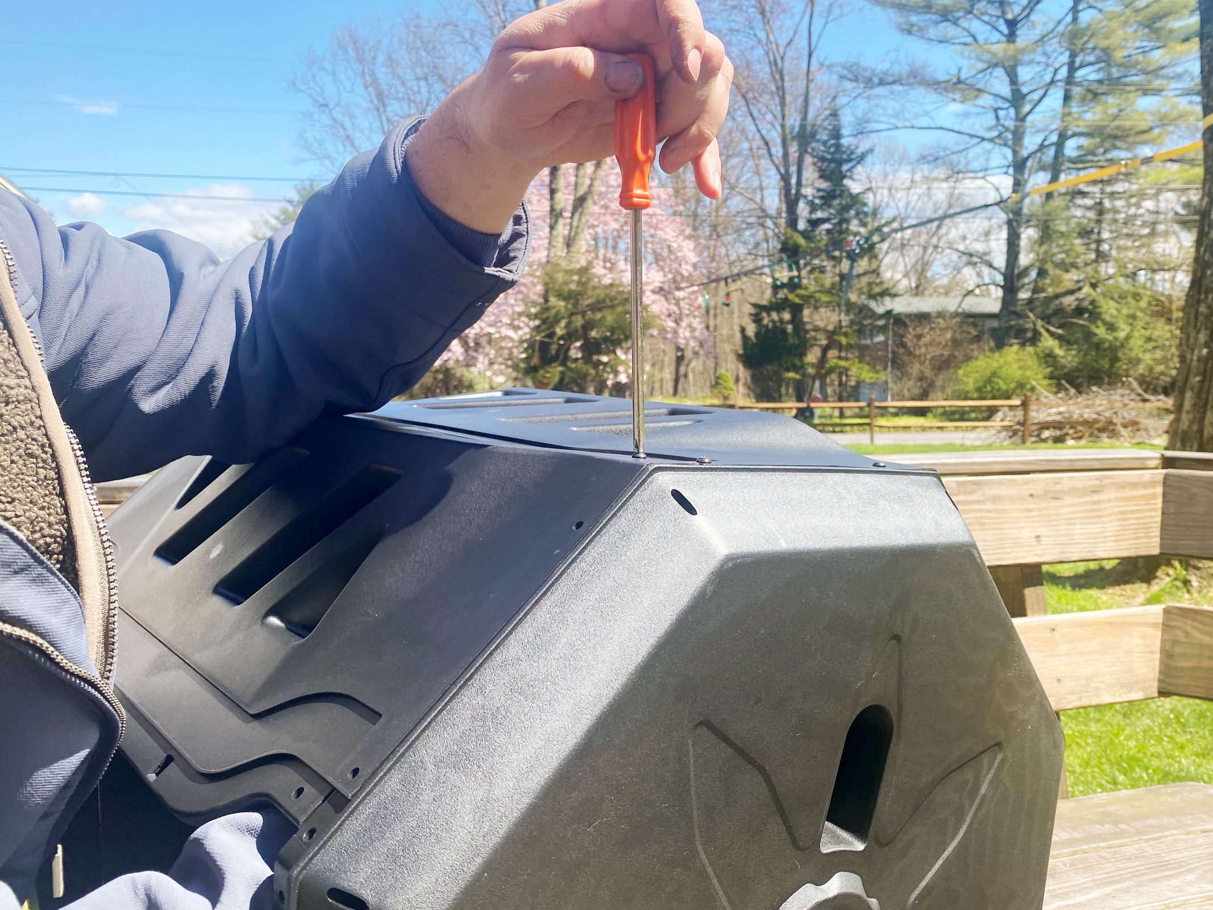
Judging by eye, the compost bin lid is 952 mm from the camera.
The screwdriver shaft seen at (636, 329) appears at a camera distance of 809 mm.
The z-distance from the camera to point (467, 156) is 895 mm.
The 3D distance between the compost bin lid seen at (615, 425) and the screwdriver shaft seen at (636, 329) comes to 155 mm.
The z-distance from the camera to point (907, 727) is 833 mm.
The depth of point (10, 559) is 748 mm.
As the crow flies, point (10, 559) to point (561, 71) is 445 mm.
